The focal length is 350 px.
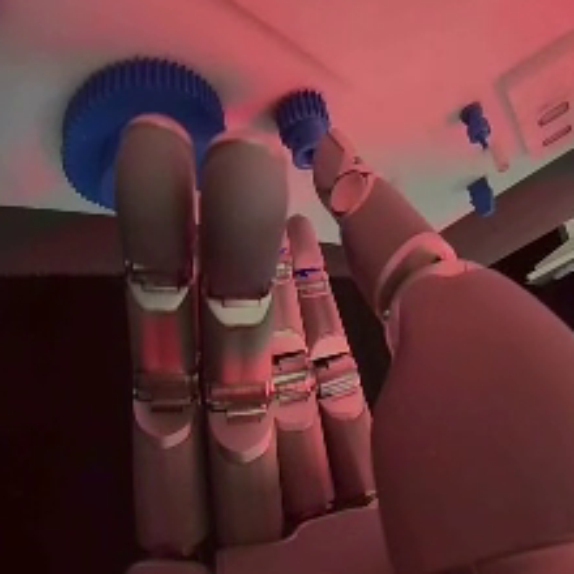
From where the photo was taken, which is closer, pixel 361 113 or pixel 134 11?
pixel 134 11

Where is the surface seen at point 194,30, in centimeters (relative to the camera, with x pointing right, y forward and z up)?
(-3.2, 10.0, 6.3)

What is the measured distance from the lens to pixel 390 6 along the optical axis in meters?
0.103

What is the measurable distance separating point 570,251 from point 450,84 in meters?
1.607

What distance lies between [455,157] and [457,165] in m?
0.015

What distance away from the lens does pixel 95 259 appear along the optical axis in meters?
0.209

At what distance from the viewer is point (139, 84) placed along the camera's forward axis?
0.102 metres

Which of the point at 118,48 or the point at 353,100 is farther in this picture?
the point at 353,100

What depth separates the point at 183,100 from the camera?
11.1 centimetres

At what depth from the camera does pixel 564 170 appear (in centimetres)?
28.5

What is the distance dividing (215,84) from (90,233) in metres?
0.108

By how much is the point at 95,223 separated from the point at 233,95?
99 mm

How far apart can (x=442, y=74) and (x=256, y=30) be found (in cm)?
8.9

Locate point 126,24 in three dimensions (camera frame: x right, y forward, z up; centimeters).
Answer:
(-5.1, 9.2, 6.0)

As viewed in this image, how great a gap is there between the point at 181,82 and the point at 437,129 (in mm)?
140

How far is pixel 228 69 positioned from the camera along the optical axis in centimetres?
11.8

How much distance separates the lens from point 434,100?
0.515 feet

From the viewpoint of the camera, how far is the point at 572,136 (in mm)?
209

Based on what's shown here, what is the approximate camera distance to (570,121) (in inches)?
7.23

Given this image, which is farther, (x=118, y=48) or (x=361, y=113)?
(x=361, y=113)

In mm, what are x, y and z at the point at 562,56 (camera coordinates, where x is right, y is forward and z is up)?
(132, 126, 99)
